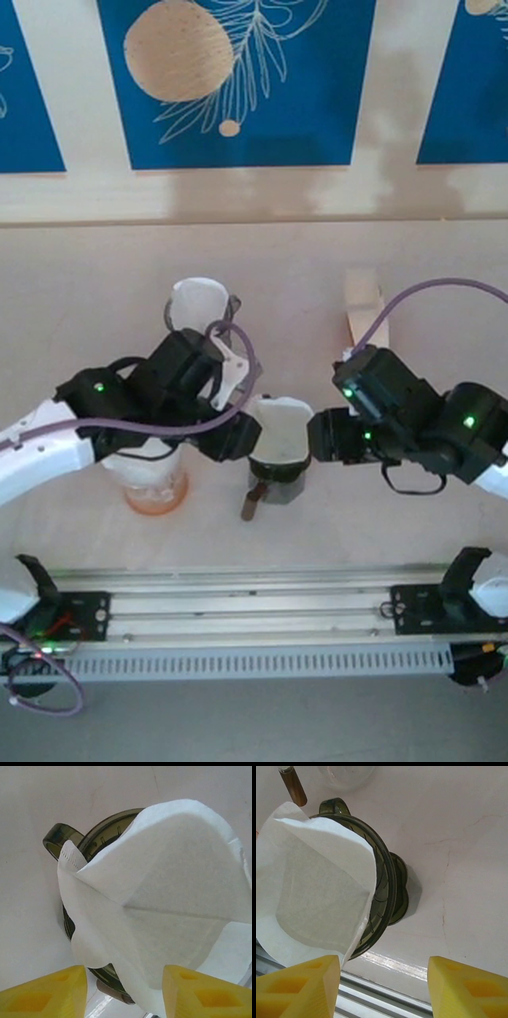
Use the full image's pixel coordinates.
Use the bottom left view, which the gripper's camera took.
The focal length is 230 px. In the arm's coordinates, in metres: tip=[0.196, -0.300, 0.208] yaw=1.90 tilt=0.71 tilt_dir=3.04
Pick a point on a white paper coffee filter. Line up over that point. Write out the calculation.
White paper coffee filter: pixel (167, 886)
Going straight down, the gripper lands at: (71, 950)
Error right in the image: about 0.044 m
Error up in the image: about 0.048 m
Image right, in the arm's axes = (cos(yaw), sin(yaw)) = (cos(1.90), sin(1.90)) = (-0.323, 0.946)
Image up, in the arm's axes = (-sin(yaw), cos(yaw)) = (-0.946, -0.323)
Move = error right * image right + error up * image up = 0.044 * (-0.323, 0.946) + 0.048 * (-0.946, -0.323) = (-0.060, 0.026) m
Target = tip + move = (0.196, -0.300) + (-0.060, 0.026) = (0.136, -0.274) m
Distance to move = sqrt((-0.060)^2 + 0.026^2) = 0.065 m
Already lined up (within 0.02 m)? 0.065 >= 0.02, so no
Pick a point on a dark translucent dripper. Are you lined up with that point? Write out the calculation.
Dark translucent dripper: pixel (103, 825)
Going straight down, the gripper lands at: (71, 950)
Error right in the image: about -0.004 m
Error up in the image: about 0.075 m
Image right, in the arm's axes = (cos(yaw), sin(yaw)) = (cos(1.90), sin(1.90)) = (-0.323, 0.946)
Image up, in the arm's axes = (-sin(yaw), cos(yaw)) = (-0.946, -0.323)
Move = error right * image right + error up * image up = -0.004 * (-0.323, 0.946) + 0.075 * (-0.946, -0.323) = (-0.070, -0.028) m
Target = tip + move = (0.196, -0.300) + (-0.070, -0.028) = (0.126, -0.328) m
Distance to move = sqrt((-0.070)^2 + (-0.028)^2) = 0.075 m
Lined up (within 0.02 m)? 0.075 >= 0.02, so no
